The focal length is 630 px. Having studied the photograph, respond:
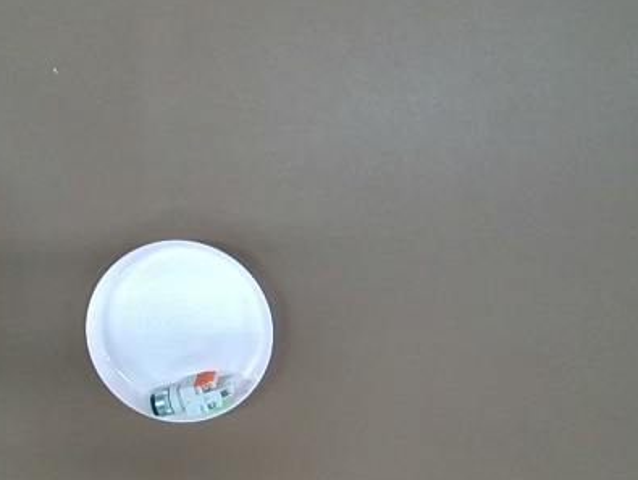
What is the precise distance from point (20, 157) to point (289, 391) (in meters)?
0.354

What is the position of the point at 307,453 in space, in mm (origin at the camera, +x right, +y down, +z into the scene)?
(-12, 222, 638)

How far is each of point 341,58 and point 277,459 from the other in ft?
1.324

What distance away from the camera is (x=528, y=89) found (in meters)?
0.604

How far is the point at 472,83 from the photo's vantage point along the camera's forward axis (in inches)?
23.68

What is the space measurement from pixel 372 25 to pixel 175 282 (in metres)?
0.305

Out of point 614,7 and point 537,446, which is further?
point 537,446

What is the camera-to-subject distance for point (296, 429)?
0.634 metres

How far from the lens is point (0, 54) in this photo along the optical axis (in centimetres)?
58.0

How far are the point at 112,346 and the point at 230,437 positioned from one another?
0.503 feet

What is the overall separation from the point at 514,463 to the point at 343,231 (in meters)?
0.299

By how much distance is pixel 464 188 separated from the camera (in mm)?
612

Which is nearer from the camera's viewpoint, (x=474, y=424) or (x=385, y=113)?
(x=385, y=113)

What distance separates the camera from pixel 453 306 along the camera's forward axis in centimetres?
62.5

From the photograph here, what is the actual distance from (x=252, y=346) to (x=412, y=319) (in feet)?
0.528

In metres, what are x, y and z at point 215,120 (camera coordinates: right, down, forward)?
(-0.099, -0.113, 0.596)

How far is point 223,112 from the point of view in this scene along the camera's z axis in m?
0.595

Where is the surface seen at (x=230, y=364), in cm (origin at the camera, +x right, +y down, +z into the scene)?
(-9.0, 12.6, 61.9)

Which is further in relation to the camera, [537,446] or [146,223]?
[537,446]

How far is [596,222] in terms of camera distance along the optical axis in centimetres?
62.1

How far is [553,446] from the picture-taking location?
64.7 cm
